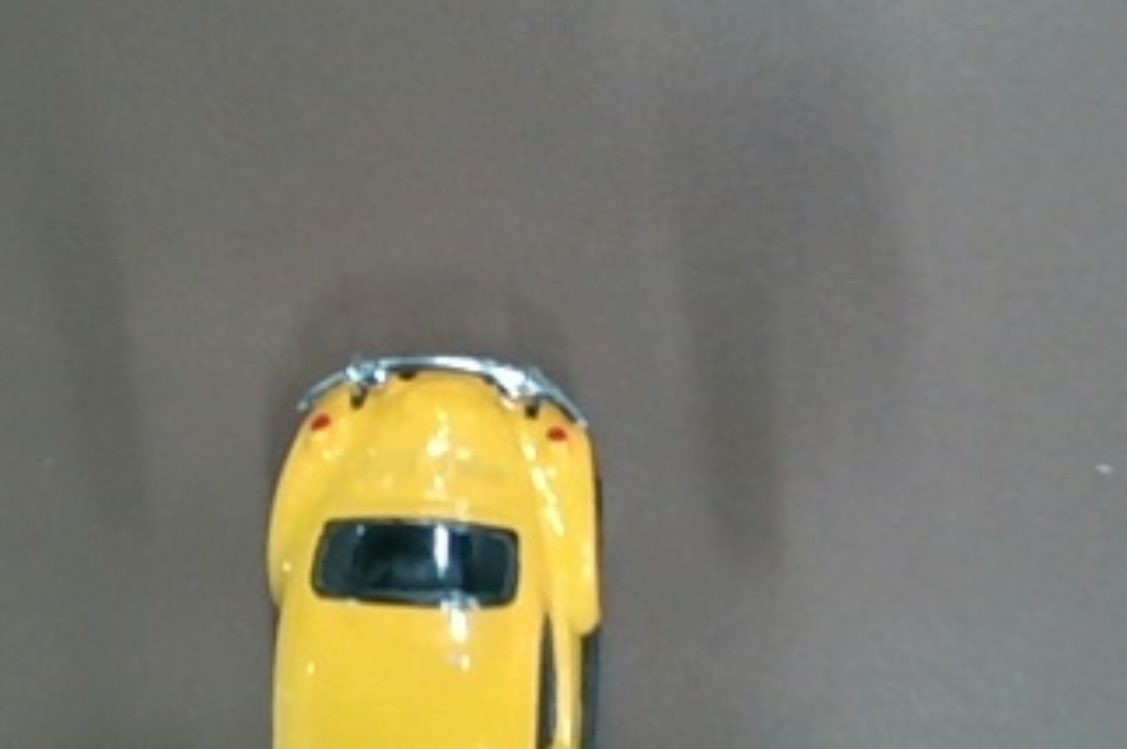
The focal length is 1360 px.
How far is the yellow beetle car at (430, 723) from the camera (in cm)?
17.7
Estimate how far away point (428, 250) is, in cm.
19.5
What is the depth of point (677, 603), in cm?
20.1
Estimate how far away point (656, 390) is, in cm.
19.7
